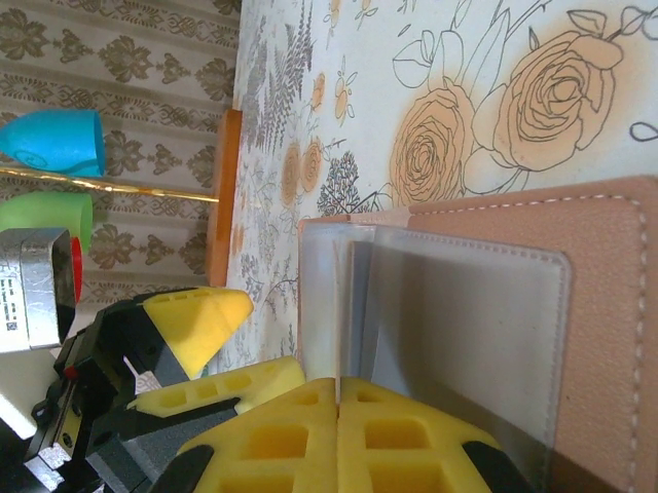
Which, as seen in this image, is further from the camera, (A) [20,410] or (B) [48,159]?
(B) [48,159]

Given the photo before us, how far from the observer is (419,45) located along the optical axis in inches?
4.83

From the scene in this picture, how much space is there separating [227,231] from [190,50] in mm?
343

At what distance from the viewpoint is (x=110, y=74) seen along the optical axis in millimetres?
596

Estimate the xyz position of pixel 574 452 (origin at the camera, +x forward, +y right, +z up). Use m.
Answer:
(0.063, 0.038, -0.033)

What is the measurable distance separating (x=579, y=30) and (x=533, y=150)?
22 millimetres

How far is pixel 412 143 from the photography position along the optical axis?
122 millimetres

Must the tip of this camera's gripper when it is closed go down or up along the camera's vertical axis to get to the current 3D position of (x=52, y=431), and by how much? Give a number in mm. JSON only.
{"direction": "down", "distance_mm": 34}

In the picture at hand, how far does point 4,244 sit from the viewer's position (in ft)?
0.471

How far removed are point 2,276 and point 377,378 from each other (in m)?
0.136

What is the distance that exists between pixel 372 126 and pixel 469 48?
53 millimetres

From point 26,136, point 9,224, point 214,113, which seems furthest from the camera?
point 214,113

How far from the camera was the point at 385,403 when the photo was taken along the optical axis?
0.252ft

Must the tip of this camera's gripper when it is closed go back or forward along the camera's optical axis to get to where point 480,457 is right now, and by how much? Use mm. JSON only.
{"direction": "back", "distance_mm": 34}

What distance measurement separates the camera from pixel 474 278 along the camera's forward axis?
0.287 ft

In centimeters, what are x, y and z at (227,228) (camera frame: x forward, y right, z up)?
(48.5, -12.6, 2.1)

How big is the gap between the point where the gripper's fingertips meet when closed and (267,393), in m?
0.063

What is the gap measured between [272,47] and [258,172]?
104mm

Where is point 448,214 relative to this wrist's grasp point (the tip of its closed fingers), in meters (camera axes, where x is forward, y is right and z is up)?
(0.005, 0.027, 0.043)

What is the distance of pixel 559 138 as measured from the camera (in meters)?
0.075

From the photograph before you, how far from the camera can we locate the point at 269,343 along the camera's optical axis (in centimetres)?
26.6

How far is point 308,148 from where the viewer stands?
0.723 feet

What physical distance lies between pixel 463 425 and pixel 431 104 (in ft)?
0.279

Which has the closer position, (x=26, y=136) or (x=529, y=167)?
(x=529, y=167)

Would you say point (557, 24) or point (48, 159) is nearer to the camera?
point (557, 24)

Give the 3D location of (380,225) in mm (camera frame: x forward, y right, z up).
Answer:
(131, 16, 7)

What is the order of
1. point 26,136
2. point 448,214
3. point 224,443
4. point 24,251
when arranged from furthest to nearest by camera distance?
point 26,136
point 24,251
point 448,214
point 224,443
